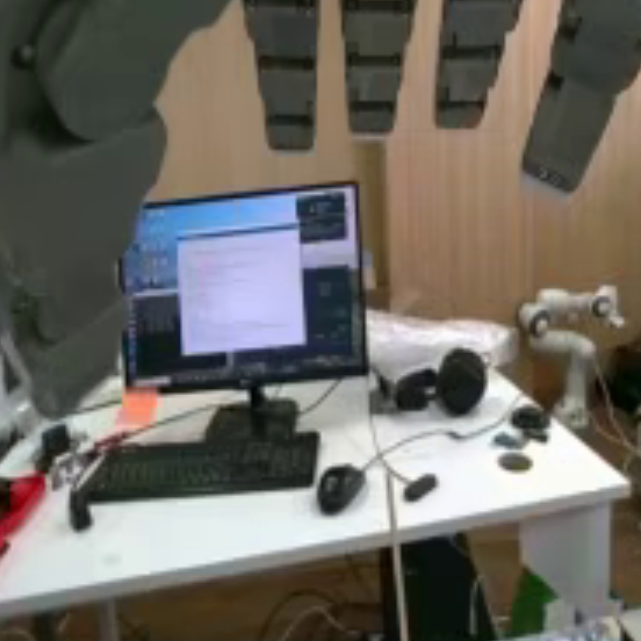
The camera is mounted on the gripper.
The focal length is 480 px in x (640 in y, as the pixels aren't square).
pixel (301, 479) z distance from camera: 0.88 meters.
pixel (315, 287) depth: 1.06 meters.
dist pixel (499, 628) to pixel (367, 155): 1.89 meters.
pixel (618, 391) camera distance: 2.84 meters.
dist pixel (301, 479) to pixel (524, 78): 2.33 meters.
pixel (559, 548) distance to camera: 0.81 meters.
